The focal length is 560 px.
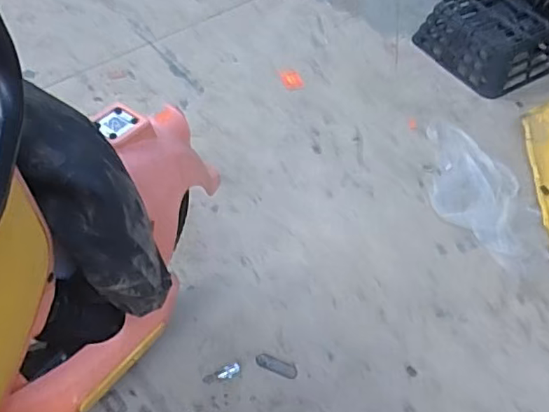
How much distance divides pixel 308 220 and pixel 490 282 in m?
0.359

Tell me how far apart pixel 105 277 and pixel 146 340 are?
224 mm

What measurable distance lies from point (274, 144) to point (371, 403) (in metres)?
0.607

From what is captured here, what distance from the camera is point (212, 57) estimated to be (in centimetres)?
147.5

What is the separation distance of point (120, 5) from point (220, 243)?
91.2cm

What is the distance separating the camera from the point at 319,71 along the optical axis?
56.73 inches

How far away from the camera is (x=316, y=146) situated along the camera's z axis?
4.122 ft

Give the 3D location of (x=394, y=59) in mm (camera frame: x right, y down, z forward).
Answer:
(317, -387, 1479)

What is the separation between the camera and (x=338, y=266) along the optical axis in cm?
104.1

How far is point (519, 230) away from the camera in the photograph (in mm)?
1102

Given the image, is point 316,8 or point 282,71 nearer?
point 282,71

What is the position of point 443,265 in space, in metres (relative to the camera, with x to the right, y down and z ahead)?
(0.320, 0.112, 1.059)

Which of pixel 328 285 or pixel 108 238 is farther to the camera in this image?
pixel 328 285

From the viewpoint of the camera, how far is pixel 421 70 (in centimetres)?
144.3

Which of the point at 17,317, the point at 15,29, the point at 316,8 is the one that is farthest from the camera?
the point at 316,8

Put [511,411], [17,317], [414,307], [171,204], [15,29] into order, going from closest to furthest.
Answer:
[17,317]
[171,204]
[511,411]
[414,307]
[15,29]

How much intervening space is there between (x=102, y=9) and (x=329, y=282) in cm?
108.6

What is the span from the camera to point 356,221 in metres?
1.116

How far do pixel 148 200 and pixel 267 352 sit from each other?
0.397 meters

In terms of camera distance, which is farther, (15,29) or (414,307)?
(15,29)

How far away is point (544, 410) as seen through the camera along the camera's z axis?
873mm

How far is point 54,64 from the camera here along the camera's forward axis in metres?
1.398

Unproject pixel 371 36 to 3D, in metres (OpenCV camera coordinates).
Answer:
(0.269, -0.468, 1.551)
